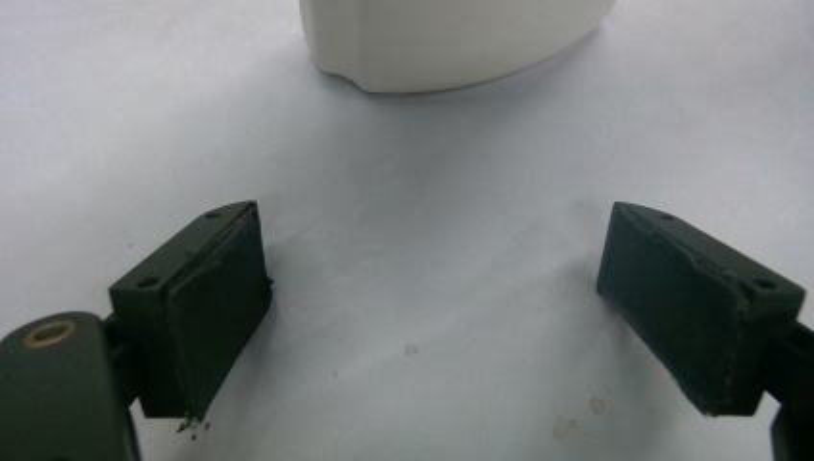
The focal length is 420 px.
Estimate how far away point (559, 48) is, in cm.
13.3
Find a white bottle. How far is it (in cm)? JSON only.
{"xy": [406, 45], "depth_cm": 11.0}
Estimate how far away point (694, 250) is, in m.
0.068
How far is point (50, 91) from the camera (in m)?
0.124
